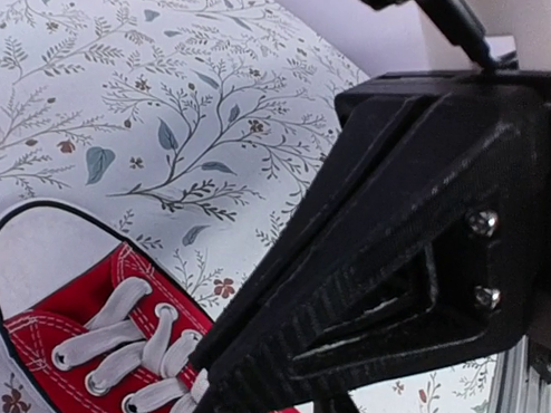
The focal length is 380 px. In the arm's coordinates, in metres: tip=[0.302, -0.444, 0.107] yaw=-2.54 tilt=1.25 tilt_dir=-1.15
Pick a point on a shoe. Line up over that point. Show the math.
Shoe: at (94, 323)
Where the gripper would land: (276, 387)
Error right in the picture: about -0.051 m
Error up in the picture: about 0.026 m
Picture right, in the arm's axes = (cos(yaw), sin(yaw)) = (cos(-2.54), sin(-2.54)) = (-0.824, -0.566)
Picture up, in the arm's axes = (-sin(yaw), cos(yaw)) = (0.566, -0.824)
Move = error right * picture right + error up * picture up = -0.051 * (-0.824, -0.566) + 0.026 * (0.566, -0.824) = (0.057, 0.007) m
Target = tip + move = (0.302, -0.444) + (0.057, 0.007) = (0.359, -0.437) m
Length of the move = sqrt(0.057^2 + 0.007^2) = 0.057 m
Lined up before the move (within 0.02 m)? 0.057 >= 0.02, so no
